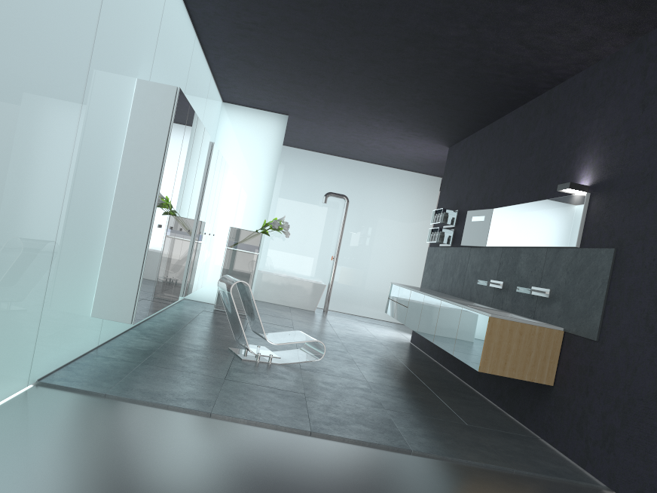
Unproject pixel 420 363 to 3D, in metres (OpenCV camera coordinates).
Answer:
(1.37, 1.76, 10.06)

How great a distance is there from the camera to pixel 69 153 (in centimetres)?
464

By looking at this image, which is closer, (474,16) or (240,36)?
(474,16)

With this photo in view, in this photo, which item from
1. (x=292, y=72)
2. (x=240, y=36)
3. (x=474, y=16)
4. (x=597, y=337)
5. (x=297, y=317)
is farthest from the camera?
(x=297, y=317)

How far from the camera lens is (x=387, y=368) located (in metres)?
8.89

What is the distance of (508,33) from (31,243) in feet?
15.8

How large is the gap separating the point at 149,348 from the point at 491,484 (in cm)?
384

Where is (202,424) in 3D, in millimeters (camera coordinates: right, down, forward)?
(-893, 1261, 4682)

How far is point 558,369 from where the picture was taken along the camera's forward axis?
6.37 m

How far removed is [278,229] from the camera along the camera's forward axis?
38.6 ft

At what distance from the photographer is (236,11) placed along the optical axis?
7.44 metres

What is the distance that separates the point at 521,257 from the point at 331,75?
362 cm

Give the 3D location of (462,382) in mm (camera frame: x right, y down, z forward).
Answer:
(1812, 1835, 9037)

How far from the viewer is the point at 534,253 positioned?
24.6 feet

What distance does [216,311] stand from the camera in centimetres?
1149

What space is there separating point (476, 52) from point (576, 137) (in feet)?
4.57

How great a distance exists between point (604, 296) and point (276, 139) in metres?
8.01

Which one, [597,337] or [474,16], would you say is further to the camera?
[474,16]

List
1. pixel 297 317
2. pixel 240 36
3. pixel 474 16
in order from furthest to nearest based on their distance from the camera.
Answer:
pixel 297 317 > pixel 240 36 > pixel 474 16

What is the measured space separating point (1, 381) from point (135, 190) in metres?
2.35

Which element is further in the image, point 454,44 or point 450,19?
point 454,44

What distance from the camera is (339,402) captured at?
6.25 m

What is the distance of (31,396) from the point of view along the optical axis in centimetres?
451
